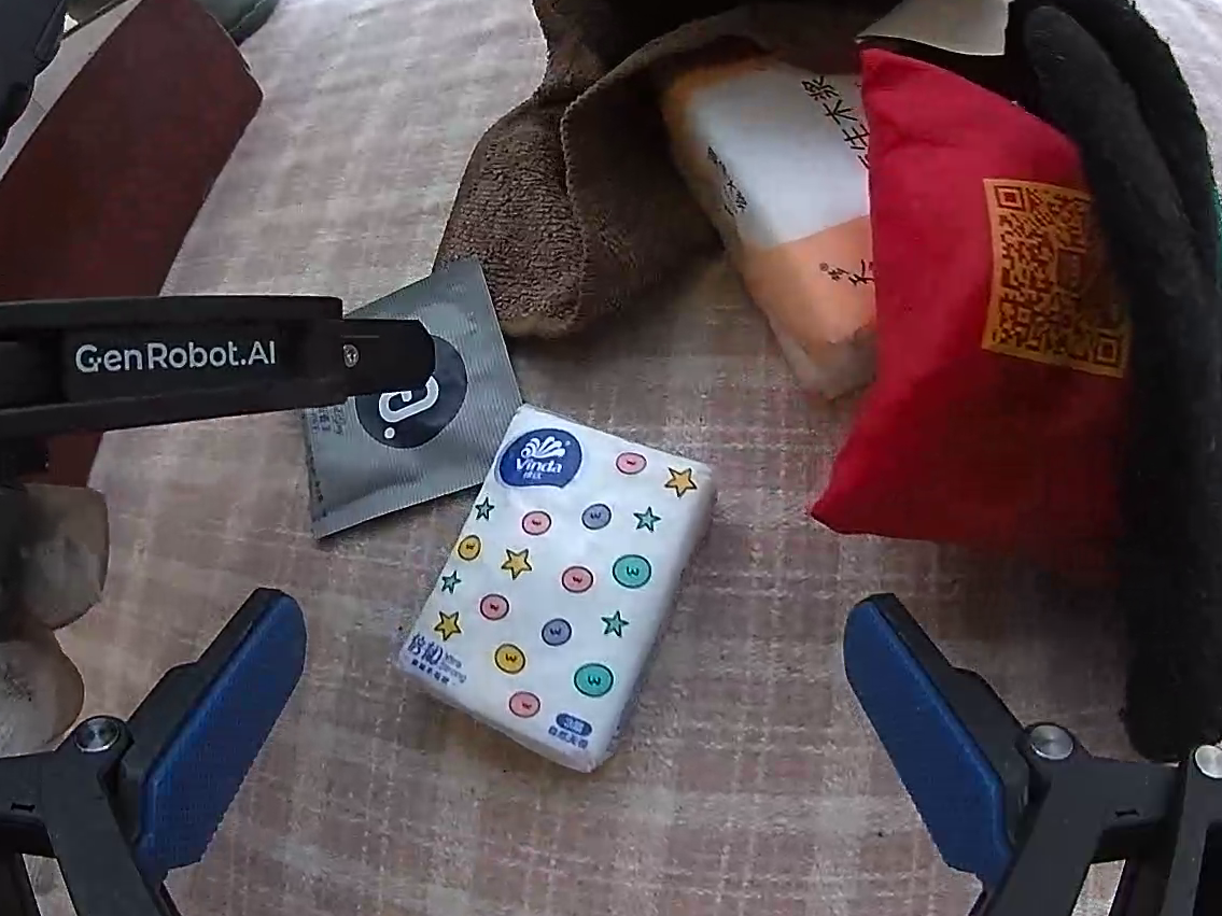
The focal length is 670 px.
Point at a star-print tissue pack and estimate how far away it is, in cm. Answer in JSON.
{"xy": [535, 633], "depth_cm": 13.7}
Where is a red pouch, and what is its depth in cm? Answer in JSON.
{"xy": [984, 438], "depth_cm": 10.2}
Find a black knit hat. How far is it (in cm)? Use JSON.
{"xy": [1097, 73], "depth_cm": 7.8}
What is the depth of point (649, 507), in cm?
14.4
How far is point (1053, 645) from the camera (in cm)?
13.0
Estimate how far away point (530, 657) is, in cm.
13.5
